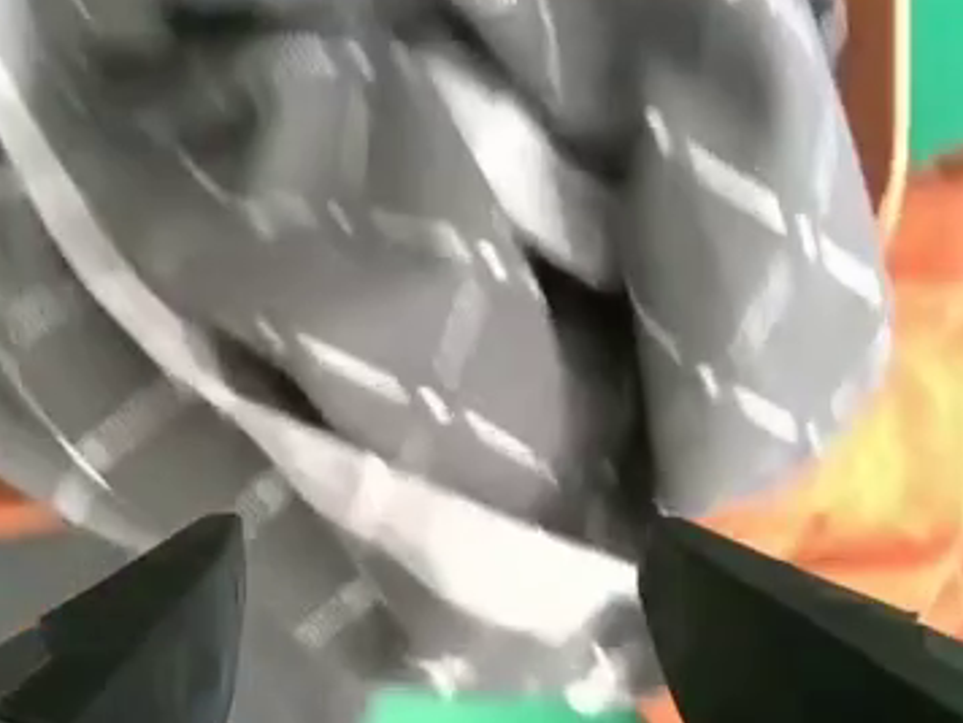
Must the end effector translate rightward to align with the grey checked towel at pixel 331,212? no
In the wrist cam view, is the grey checked towel at pixel 331,212 up or down from where the gripper points, and by how much? Round it. 3 cm up
Along the tool's pointing axis, how far past the tip is the rust-orange towel at pixel 902,518? Round it. 19 cm
Give me the side offset to the rust-orange towel at pixel 902,518, measured from the fingertips. Round it. 18 cm to the right
